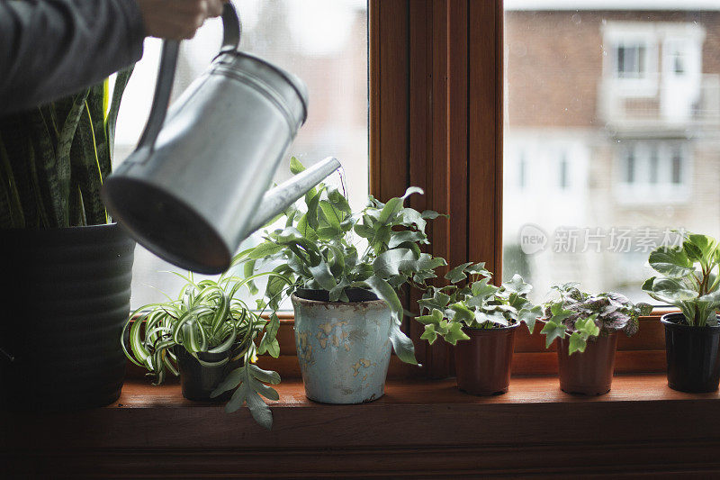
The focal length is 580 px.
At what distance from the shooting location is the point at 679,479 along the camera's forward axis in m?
1.01

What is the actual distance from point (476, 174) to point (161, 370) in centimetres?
67

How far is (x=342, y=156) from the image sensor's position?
112 centimetres

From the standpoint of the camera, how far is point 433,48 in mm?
1049

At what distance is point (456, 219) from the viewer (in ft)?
3.59

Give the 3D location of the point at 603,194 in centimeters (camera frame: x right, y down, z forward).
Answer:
(48, -9, 116)

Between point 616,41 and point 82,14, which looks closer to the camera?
point 82,14

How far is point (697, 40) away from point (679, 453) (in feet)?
2.57

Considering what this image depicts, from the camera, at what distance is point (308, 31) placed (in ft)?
3.59

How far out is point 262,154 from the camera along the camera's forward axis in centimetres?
49

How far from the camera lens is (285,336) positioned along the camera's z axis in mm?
1106

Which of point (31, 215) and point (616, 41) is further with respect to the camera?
point (616, 41)

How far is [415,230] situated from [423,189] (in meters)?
0.08

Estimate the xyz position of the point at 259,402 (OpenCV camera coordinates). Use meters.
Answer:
(-0.16, 0.25, 0.91)

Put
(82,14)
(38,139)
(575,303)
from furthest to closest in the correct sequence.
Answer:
(575,303), (38,139), (82,14)

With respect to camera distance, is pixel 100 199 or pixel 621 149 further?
pixel 621 149

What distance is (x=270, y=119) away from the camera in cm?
51

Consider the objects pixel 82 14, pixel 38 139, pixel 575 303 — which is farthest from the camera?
pixel 575 303

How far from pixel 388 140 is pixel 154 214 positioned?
25.4 inches

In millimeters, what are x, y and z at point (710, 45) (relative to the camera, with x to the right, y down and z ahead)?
(695, -385, 1154)

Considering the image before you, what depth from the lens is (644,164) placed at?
1153mm

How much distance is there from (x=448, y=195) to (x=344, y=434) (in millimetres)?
459

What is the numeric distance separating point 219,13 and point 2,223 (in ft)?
1.80
